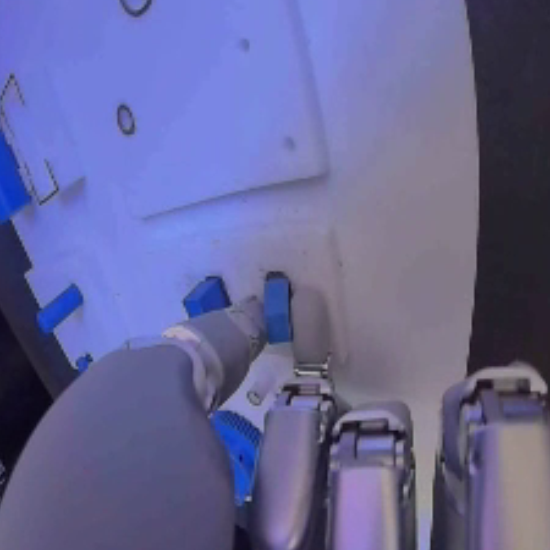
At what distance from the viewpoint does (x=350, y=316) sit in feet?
0.462

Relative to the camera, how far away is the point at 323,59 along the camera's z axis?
0.104m

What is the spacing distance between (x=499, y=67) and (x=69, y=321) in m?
0.329

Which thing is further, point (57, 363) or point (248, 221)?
point (57, 363)

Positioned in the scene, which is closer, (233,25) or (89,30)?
(233,25)

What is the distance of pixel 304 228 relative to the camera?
129 mm

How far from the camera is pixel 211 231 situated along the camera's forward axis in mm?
155

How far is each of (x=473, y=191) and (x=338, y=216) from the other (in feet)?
0.159

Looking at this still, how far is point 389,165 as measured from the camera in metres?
0.109

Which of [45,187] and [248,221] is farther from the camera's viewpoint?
[45,187]

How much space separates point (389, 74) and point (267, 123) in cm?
4.3

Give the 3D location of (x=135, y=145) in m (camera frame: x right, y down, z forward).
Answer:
(-0.065, -0.052, 0.150)

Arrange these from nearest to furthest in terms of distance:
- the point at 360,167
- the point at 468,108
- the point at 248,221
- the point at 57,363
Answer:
the point at 468,108 → the point at 360,167 → the point at 248,221 → the point at 57,363

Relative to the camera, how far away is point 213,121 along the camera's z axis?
0.125 metres

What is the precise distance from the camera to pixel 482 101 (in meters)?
0.088

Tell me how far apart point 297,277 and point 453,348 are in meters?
0.068

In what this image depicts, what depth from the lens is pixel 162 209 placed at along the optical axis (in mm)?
157

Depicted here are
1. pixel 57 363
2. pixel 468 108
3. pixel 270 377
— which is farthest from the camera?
pixel 57 363

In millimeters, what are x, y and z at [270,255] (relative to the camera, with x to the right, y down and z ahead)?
(-2, -7, 139)

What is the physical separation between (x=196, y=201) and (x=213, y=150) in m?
0.022

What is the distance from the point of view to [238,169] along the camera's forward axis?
0.128m

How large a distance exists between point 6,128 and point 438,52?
26.3cm

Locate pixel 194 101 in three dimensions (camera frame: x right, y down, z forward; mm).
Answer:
(-30, -56, 125)
